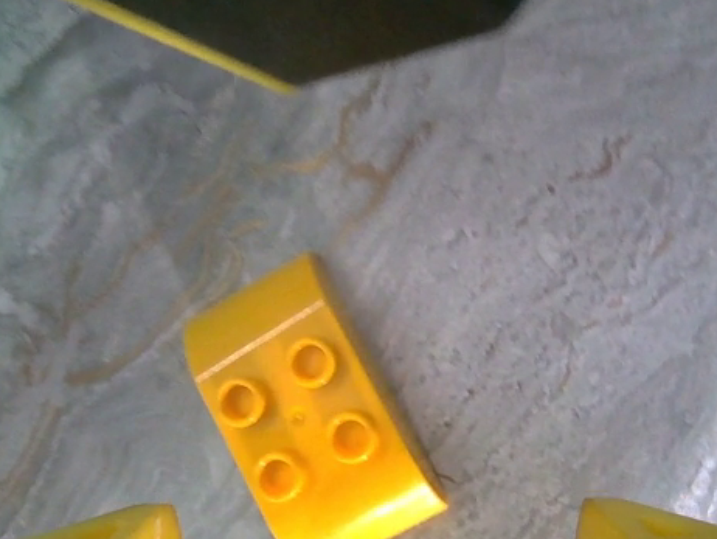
- Answer this for the image: the spot at pixel (142, 22) closer to the camera than the spot at pixel (668, 448)?
A. No B. Yes
- B.
- What is the distance between the camera and the spot at pixel (384, 368)?
A. 461 millimeters B. 73 millimeters C. 250 millimeters D. 135 millimeters
- D.
- I want to know how far the spot at pixel (368, 323) is from the camera.
A. 64 millimeters B. 137 millimeters
- B.
- Estimate how far from the lens the spot at pixel (323, 330) is.
A. 119 millimeters B. 240 millimeters C. 59 millimeters D. 485 millimeters
- A.
